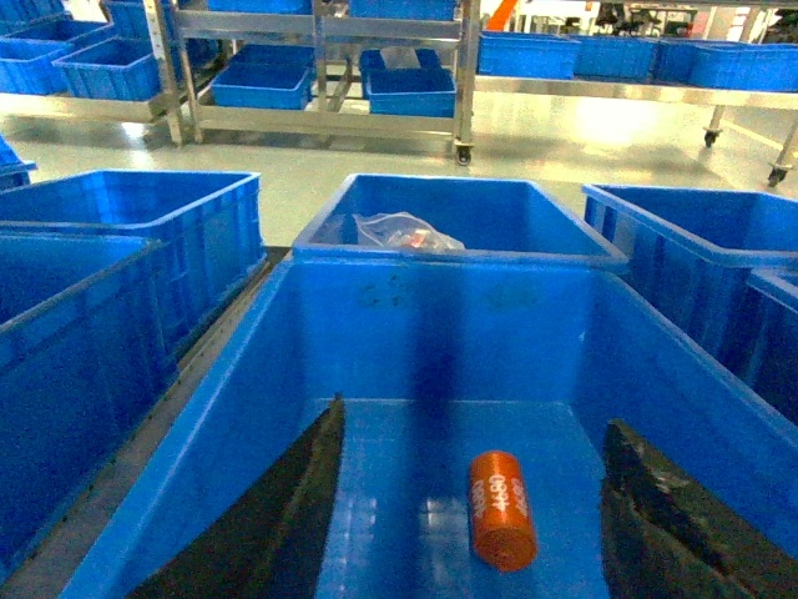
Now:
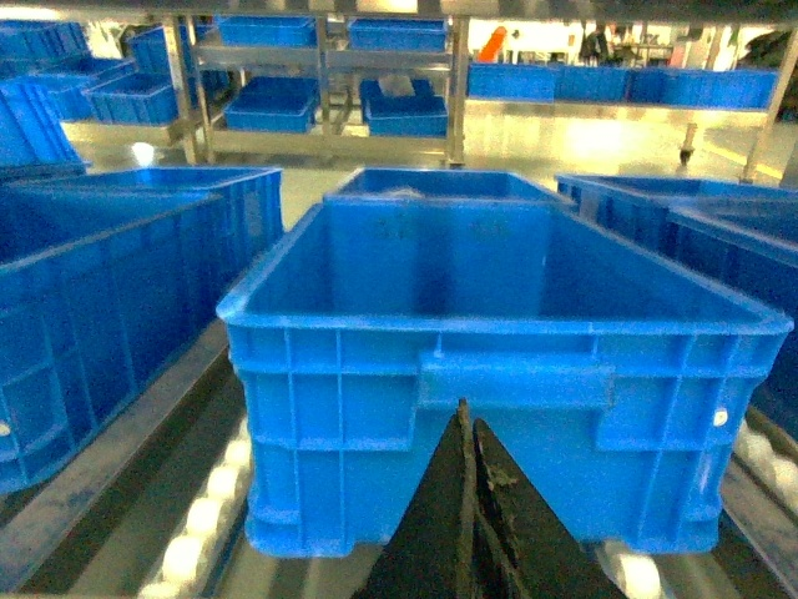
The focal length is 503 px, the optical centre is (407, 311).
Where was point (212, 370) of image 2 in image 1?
hidden
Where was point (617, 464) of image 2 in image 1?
out of view
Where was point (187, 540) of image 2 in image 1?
out of view
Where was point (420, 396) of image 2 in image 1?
out of view
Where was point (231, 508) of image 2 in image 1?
out of view
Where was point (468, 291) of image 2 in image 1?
[481, 371]
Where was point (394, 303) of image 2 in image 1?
[385, 385]
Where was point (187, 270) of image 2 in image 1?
[105, 357]
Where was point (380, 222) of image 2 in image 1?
[368, 286]
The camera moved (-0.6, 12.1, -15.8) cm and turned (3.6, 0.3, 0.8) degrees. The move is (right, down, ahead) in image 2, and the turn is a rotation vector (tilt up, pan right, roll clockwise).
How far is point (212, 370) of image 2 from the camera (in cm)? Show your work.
Same point in image 1: hidden, so can't triangulate
Estimated depth ≈ 51.5 cm
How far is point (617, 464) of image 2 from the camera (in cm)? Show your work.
Same point in image 1: out of view, so can't triangulate
Estimated depth ≈ 30.2 cm
